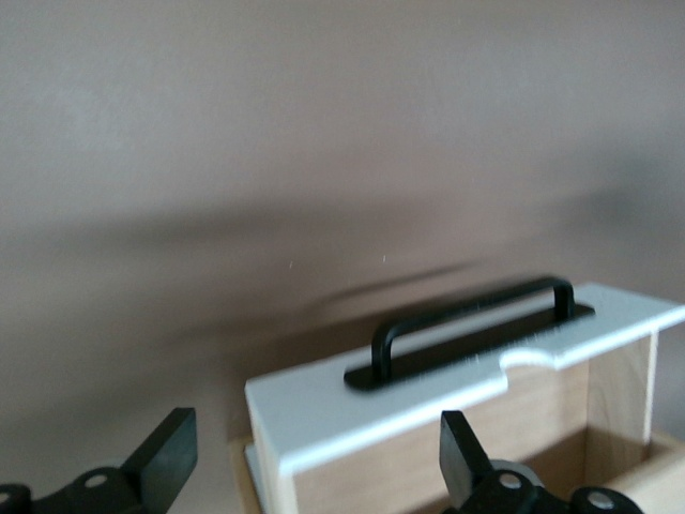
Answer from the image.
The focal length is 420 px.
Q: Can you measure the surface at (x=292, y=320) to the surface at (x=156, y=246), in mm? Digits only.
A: 136
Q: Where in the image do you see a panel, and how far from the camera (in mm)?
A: (x=428, y=391), 250 mm
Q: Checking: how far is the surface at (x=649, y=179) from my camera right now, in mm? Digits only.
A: 566
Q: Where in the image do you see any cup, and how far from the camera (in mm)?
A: no cup in view
